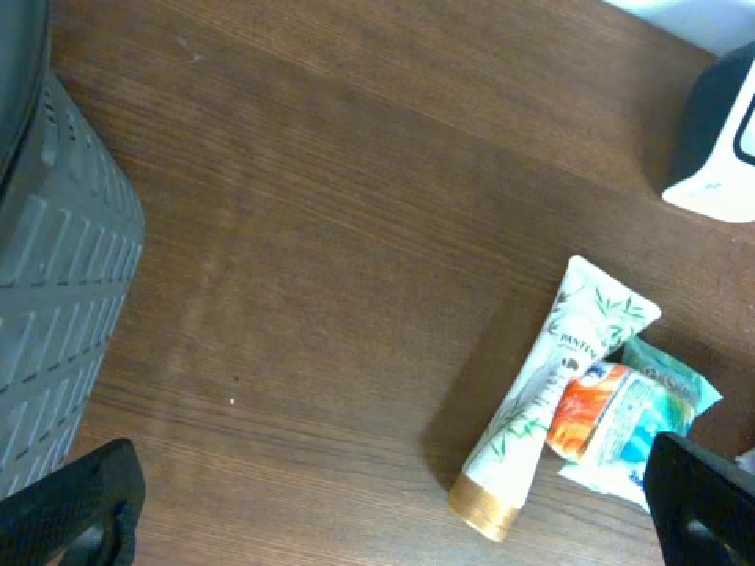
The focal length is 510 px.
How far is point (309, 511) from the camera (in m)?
0.37
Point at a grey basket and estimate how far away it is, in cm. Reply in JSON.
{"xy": [7, 384], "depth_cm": 16.7}
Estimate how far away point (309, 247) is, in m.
0.37
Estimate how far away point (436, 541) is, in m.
0.39
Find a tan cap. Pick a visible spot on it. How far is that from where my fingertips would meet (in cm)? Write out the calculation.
Where the fingertips would meet: at (393, 465), depth: about 9.5 cm
Tan cap: at (482, 510), depth: about 35.3 cm
Ahead = object depth - fingertip depth = 35.3 - 9.5 = 25.8 cm
Right of the fingertips: about 5.9 cm
Down from the fingertips: about 12.2 cm
Total distance = sqrt(ahead^2 + right^2 + down^2) = sqrt(25.8^2 + 5.9^2 + 12.2^2) = 29.1 cm
